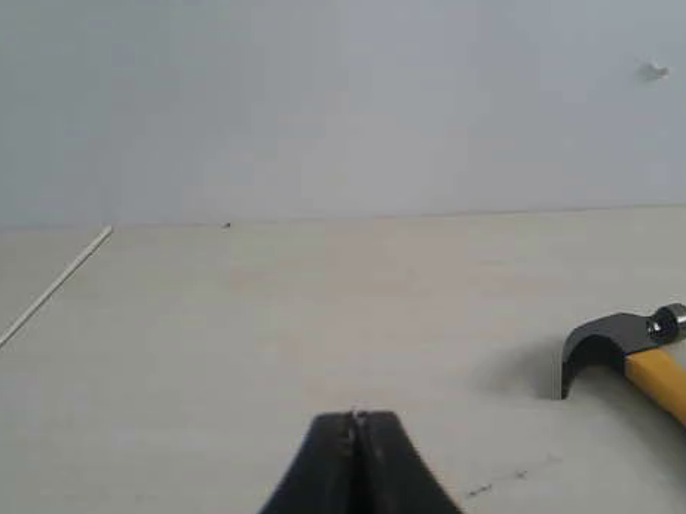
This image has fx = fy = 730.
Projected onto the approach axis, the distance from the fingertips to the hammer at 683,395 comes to 251 millimetres.
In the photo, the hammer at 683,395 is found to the right of the gripper.
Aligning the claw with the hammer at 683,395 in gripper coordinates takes 182 millimetres right and 132 millimetres down.
